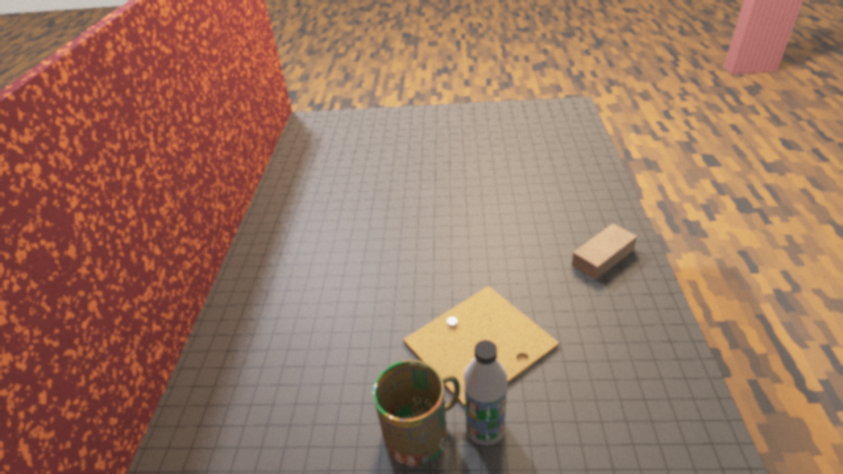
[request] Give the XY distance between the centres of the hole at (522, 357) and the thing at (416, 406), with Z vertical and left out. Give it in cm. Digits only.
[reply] 22
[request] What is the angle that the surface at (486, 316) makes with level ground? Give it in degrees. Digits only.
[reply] 0
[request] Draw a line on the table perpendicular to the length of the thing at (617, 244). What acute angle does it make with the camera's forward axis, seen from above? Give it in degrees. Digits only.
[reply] 40
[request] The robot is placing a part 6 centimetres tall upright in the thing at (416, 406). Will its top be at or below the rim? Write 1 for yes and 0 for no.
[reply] 1
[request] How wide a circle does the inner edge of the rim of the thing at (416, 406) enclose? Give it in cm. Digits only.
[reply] 9
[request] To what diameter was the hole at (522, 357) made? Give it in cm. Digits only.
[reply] 2
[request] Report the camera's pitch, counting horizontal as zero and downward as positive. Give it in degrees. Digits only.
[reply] 40
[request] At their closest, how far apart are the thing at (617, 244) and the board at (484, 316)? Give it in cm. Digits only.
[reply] 17
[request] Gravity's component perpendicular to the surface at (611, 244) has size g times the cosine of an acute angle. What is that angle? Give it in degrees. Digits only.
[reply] 1
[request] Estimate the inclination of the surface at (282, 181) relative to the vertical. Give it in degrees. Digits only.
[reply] 90
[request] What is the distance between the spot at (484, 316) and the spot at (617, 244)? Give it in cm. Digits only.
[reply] 31
